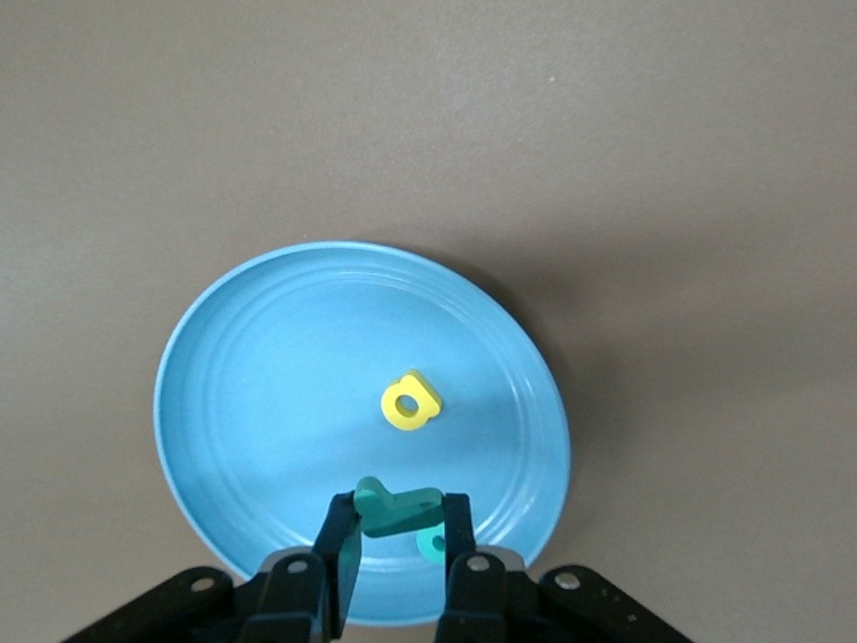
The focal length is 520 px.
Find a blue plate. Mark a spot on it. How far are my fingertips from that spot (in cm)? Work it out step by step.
Where the fingertips would meet: at (400, 523), depth ≈ 16.4 cm
Blue plate: at (281, 362), depth ≈ 25.6 cm
Ahead = object depth - fingertip depth = 25.6 - 16.4 = 9.2 cm
Right of the fingertips ≈ -6.4 cm
Down from the fingertips ≈ -4.5 cm
Distance = √(ahead² + right² + down²) = √(9.2² + (-6.4)² + (-4.5)²) = 12.1 cm
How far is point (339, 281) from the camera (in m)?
0.236
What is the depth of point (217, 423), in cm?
26.6
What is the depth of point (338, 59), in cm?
21.8
